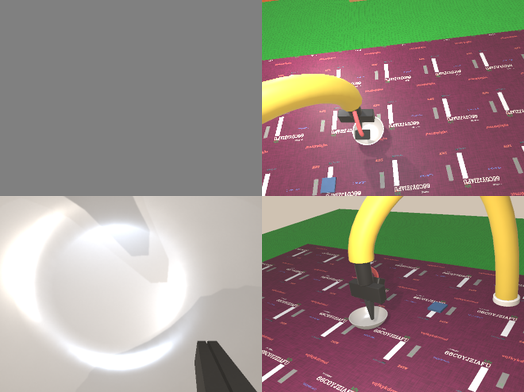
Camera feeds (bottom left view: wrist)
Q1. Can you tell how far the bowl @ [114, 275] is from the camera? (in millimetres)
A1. 127

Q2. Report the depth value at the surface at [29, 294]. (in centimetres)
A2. 12.7

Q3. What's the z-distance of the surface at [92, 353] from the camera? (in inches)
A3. 5.6

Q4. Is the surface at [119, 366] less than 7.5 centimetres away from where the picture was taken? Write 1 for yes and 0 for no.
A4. 0

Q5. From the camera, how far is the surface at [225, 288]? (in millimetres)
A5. 128

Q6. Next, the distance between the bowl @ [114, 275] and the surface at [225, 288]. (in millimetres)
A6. 45

